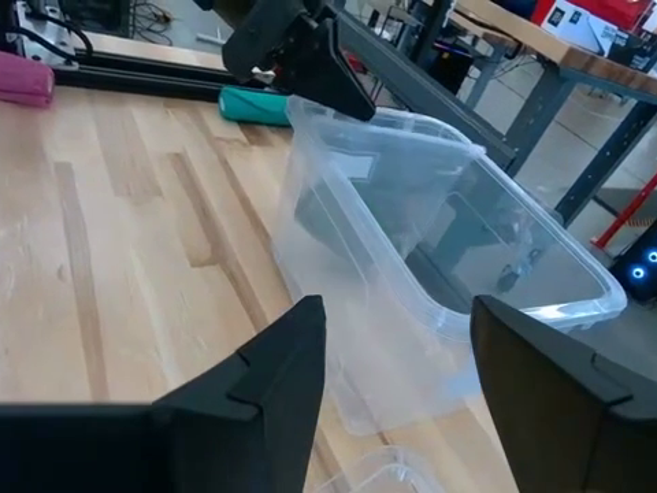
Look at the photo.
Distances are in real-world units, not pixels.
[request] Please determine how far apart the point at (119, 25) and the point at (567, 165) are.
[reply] approximately 309.2 cm
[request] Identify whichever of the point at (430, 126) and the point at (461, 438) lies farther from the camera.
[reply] the point at (430, 126)
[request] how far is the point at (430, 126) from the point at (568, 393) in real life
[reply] approximately 39.9 cm
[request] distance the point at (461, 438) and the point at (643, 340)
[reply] approximately 219.1 cm
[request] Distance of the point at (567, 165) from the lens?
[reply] approximately 325.7 cm
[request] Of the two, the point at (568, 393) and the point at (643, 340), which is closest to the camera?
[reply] the point at (568, 393)
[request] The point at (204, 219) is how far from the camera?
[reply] approximately 45.0 cm
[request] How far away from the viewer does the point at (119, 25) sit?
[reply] approximately 245.2 cm
